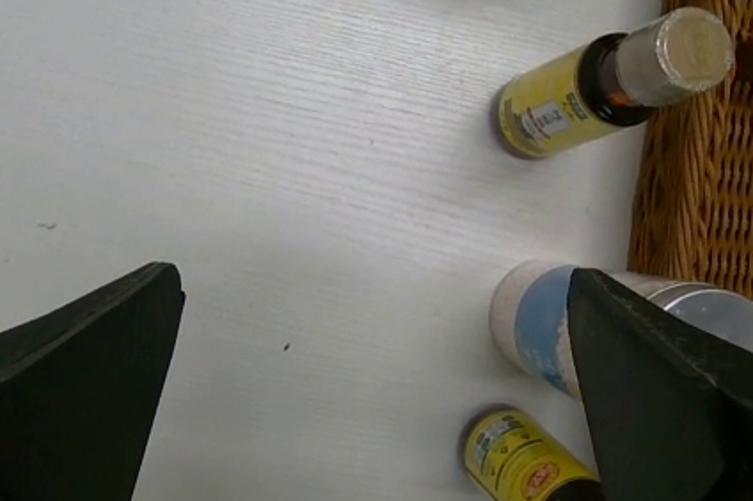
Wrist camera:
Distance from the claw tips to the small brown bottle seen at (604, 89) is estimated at 14.5cm.
